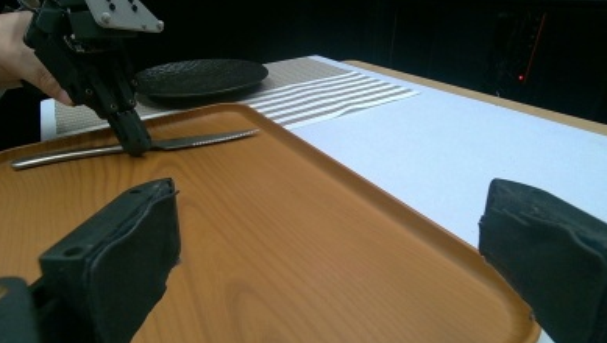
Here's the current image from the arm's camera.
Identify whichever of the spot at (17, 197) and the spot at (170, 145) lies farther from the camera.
the spot at (170, 145)
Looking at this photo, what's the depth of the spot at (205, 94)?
~442 millimetres
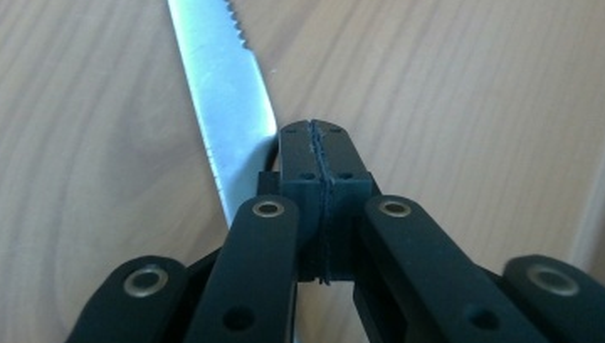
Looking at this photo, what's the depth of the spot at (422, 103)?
~118 millimetres
